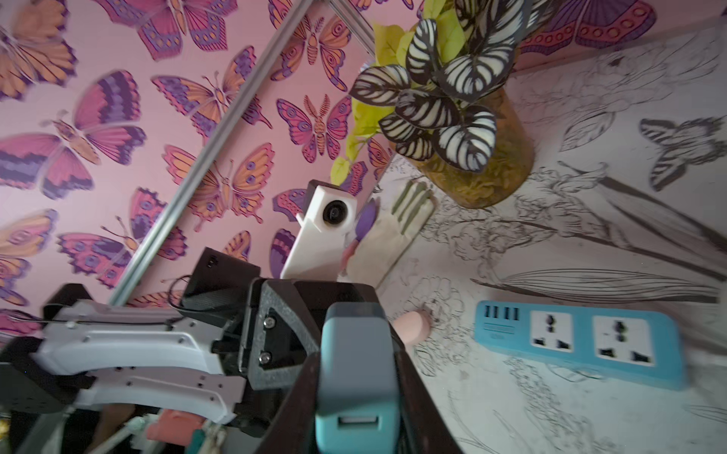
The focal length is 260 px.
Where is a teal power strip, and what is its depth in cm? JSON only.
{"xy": [579, 345], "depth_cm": 23.0}
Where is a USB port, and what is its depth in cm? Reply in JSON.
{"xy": [355, 420], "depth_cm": 7.4}
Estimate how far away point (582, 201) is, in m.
0.311
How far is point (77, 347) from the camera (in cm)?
26.2
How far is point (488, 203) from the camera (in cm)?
40.4
